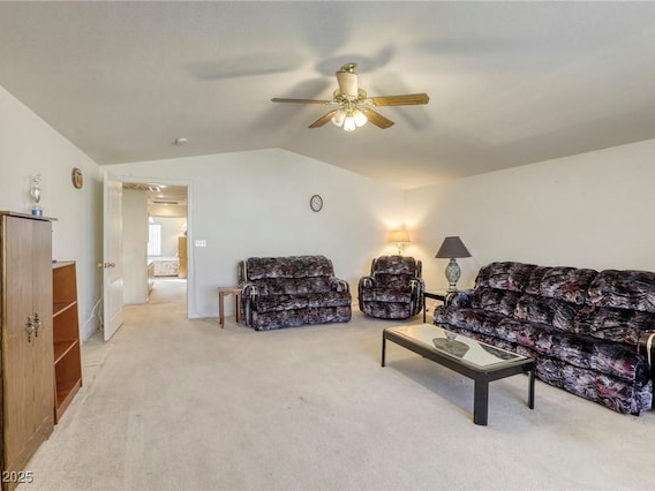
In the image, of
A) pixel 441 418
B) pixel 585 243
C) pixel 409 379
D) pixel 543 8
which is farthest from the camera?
pixel 585 243

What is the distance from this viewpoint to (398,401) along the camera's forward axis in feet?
8.63

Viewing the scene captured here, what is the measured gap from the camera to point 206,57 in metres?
2.32

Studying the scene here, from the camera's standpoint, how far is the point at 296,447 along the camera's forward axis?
6.82ft

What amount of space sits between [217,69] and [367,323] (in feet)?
12.0

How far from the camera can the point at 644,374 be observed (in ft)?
7.92

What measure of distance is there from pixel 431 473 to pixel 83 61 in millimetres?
3093

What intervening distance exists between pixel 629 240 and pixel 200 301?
5357 mm

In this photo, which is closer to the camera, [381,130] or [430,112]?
[430,112]

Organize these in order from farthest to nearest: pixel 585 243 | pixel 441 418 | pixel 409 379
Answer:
pixel 585 243 → pixel 409 379 → pixel 441 418

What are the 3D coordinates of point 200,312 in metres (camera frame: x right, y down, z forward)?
(-1.92, 1.02, 5.37)

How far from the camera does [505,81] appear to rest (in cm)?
265

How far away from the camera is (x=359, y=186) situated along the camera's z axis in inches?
247

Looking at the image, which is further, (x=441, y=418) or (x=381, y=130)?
(x=381, y=130)

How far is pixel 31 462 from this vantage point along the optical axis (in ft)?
6.40

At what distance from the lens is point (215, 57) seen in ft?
7.66

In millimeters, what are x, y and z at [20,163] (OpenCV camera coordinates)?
(-2287, -614, 2682)

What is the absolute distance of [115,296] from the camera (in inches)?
179

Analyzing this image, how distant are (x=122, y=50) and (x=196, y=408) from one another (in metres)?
2.38

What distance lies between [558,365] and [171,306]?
581cm

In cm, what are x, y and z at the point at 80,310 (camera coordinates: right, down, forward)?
(-275, 73, 399)

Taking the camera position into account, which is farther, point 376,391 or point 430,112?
point 430,112

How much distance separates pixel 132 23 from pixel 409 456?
2.78 metres
